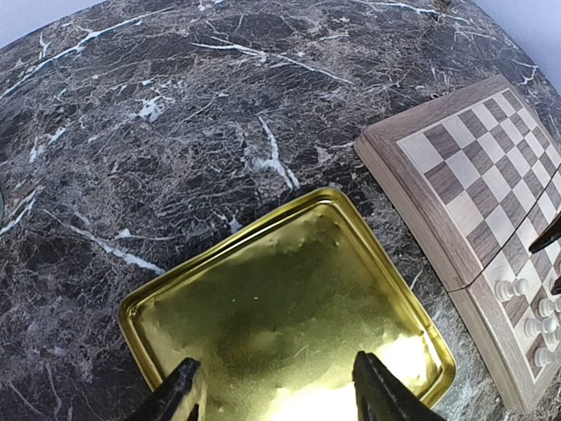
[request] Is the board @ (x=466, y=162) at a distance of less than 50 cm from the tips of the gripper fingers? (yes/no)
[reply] Yes
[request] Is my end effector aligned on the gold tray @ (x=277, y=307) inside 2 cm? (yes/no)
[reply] No
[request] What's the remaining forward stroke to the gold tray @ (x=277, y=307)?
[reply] I'd say 8.2 cm.
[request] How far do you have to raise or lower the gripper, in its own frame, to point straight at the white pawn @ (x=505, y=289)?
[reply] Go 4.4 cm down.
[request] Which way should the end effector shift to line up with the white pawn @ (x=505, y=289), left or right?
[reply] Easy: right.
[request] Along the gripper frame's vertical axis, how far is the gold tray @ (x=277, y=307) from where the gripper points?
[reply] Move 4.4 cm down.
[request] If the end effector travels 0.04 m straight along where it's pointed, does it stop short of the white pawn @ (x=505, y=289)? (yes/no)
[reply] Yes
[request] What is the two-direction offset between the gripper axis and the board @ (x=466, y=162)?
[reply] Go 16.6 cm right and 3.5 cm up.
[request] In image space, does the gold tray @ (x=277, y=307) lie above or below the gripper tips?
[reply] The gold tray @ (x=277, y=307) appears above the gripper tips in the picture.
